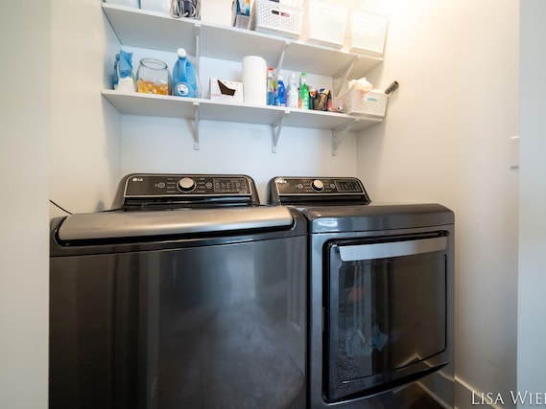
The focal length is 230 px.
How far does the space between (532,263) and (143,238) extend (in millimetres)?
951

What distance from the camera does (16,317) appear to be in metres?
0.41

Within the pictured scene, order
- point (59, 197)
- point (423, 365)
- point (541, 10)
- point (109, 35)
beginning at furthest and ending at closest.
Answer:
point (109, 35)
point (423, 365)
point (59, 197)
point (541, 10)

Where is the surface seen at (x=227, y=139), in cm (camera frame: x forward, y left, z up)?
(151, 28, 42)

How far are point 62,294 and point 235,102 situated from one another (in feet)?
3.40

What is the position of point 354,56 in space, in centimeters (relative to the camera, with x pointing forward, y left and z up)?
(141, -50, 91)

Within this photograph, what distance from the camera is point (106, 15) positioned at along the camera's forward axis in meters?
1.11

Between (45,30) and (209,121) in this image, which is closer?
(45,30)

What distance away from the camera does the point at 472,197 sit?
0.98m

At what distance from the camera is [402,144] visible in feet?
4.34

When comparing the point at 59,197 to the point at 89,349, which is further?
the point at 59,197

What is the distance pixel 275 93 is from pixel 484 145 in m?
1.04

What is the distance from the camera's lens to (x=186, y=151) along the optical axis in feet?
4.76

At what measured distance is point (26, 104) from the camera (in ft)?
1.32

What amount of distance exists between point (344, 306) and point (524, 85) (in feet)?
2.58

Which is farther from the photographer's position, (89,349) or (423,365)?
(423,365)

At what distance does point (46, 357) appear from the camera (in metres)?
0.45

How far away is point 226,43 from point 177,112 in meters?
0.47

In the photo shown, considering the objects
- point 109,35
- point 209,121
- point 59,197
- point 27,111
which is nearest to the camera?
point 27,111

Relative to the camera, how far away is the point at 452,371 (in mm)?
965

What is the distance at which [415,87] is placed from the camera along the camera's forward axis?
124 cm

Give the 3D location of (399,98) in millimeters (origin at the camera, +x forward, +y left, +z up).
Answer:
(1336, -745, 623)

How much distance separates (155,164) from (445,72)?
5.23ft
